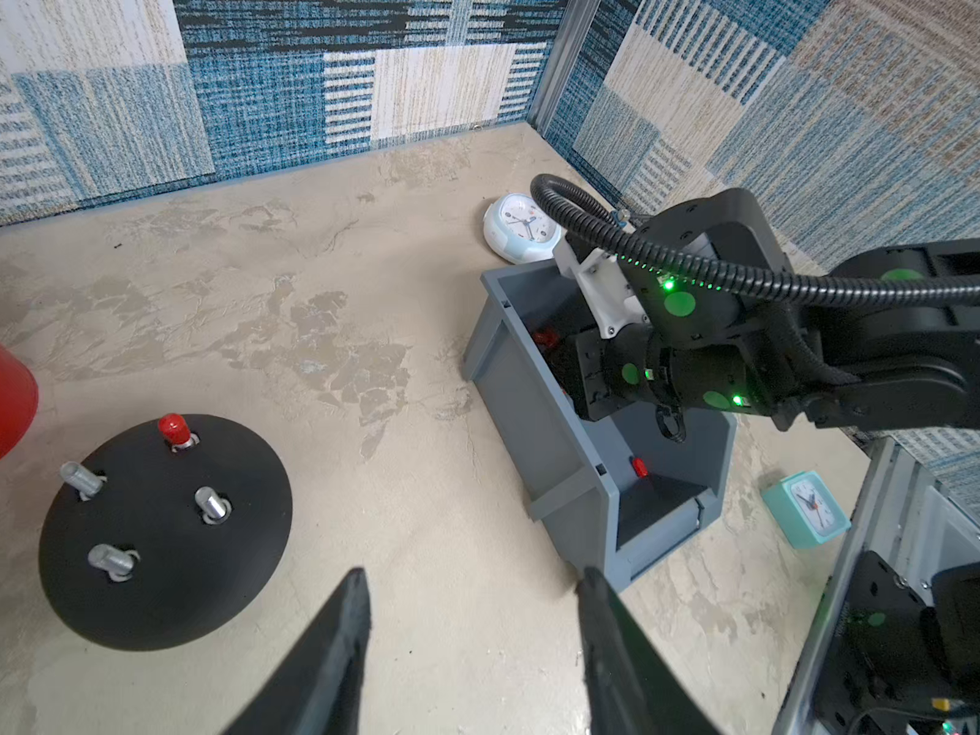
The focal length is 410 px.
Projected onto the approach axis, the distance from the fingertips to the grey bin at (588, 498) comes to 0.158 m.
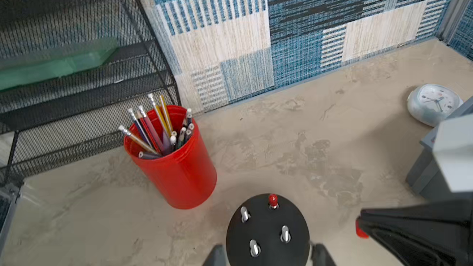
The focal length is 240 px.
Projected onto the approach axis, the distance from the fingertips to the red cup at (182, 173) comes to 0.237 m.
